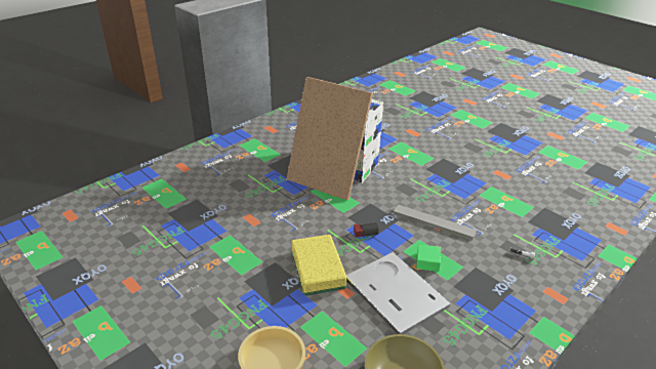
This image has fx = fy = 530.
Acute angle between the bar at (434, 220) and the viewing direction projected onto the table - 63 deg
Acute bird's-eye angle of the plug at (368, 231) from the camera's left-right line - 12 deg
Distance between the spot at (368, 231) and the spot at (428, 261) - 12 centimetres
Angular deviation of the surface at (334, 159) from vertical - 23 deg
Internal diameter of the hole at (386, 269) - 4 centimetres
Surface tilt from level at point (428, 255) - 1 deg
